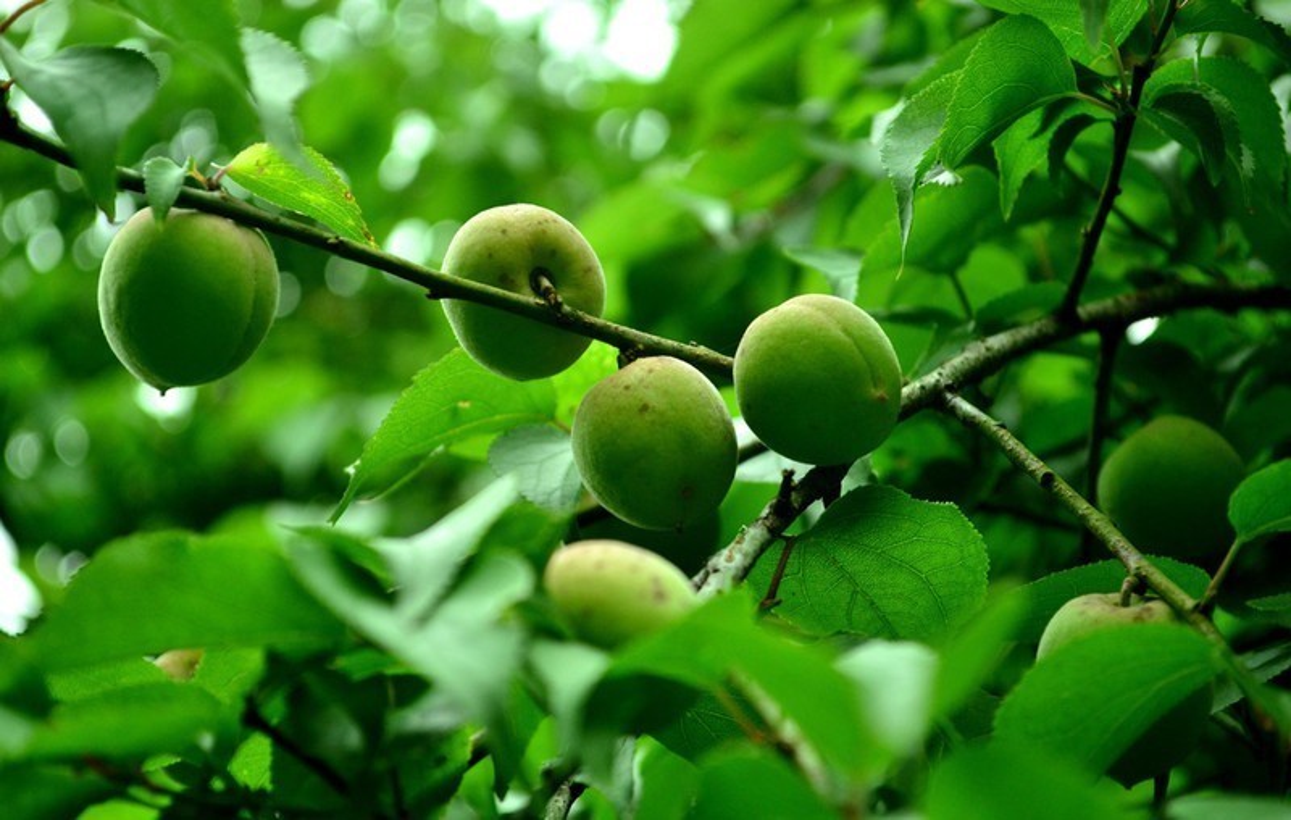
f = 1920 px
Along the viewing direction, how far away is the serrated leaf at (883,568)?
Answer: 43.8cm.
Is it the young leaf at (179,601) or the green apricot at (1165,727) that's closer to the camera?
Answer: The young leaf.
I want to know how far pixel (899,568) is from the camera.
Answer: 43.7cm.
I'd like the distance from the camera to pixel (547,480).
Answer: 47.5cm.
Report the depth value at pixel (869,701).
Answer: 30.1cm.
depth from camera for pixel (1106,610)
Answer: 40.6cm.
